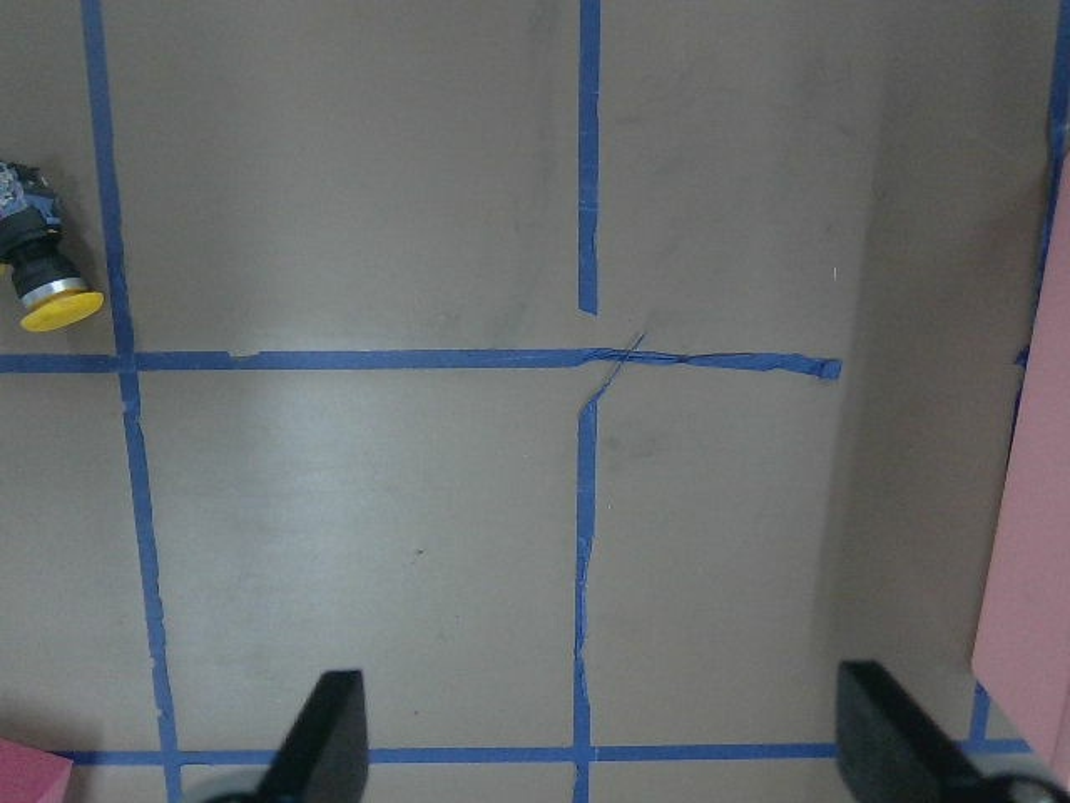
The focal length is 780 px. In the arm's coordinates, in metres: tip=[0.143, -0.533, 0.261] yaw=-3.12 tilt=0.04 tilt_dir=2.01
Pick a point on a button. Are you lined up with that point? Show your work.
Button: pixel (40, 268)
Spot straight below the gripper: (555, 441)
Gap right in the image ~ -0.246 m
Gap up in the image ~ 0.097 m
Image right, in the arm's axes = (cos(yaw), sin(yaw)) = (cos(-3.12), sin(-3.12)) = (-1.000, -0.022)
Image up, in the arm's axes = (-sin(yaw), cos(yaw)) = (0.022, -1.000)
Move = gap right * image right + gap up * image up = -0.246 * (-1.000, -0.022) + 0.097 * (0.022, -1.000) = (0.248, -0.092) m
New position = tip + move = (0.143, -0.533) + (0.248, -0.092) = (0.391, -0.625) m
Length of the move = sqrt(0.248**2 + (-0.092)**2) = 0.265 m
Lined up (within 0.02 m)? 0.265 >= 0.02, so no
